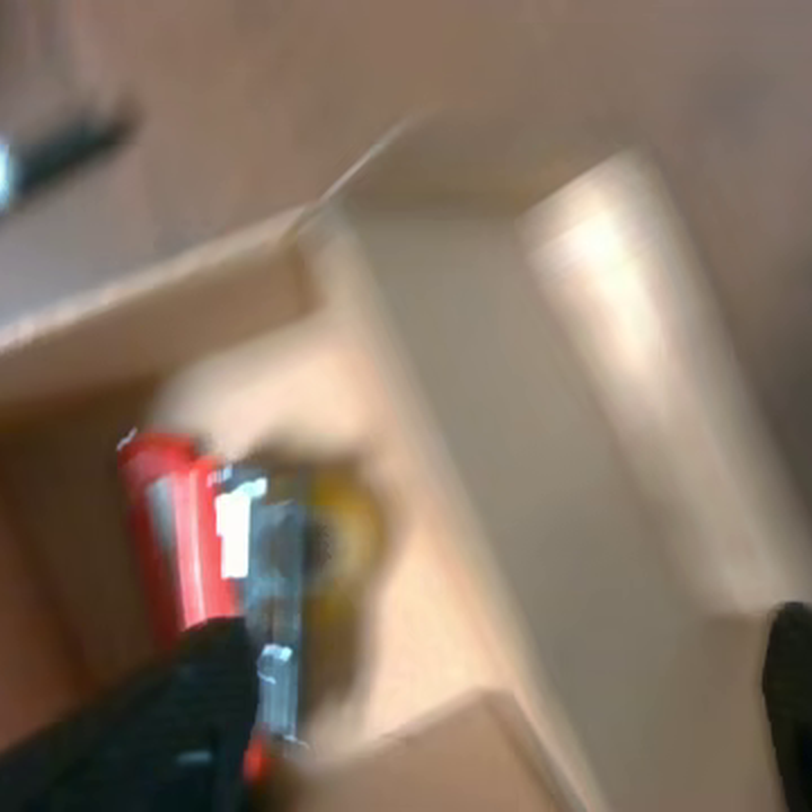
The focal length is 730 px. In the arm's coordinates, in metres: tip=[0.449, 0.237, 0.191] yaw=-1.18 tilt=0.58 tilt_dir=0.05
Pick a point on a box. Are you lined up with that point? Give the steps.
Box: at (452, 325)
Spot straight below the gripper: (399, 549)
Gap right in the image ≈ 0.011 m
Gap up in the image ≈ 0.078 m
Image right, in the arm's axes = (cos(yaw), sin(yaw)) = (cos(-1.18), sin(-1.18)) = (0.381, -0.925)
Image up, in the arm's axes = (-sin(yaw), cos(yaw)) = (0.925, 0.381)
Move = gap right × image right + gap up × image up = 0.011 × (0.381, -0.925) + 0.078 × (0.925, 0.381) = (0.076, 0.020) m
Goal = tip + move = (0.449, 0.237) + (0.076, 0.020) = (0.525, 0.257) m
Distance to move = √(0.076² + 0.020²) = 0.079 m
Lined up (within 0.02 m)? 0.079 ≥ 0.02, so no
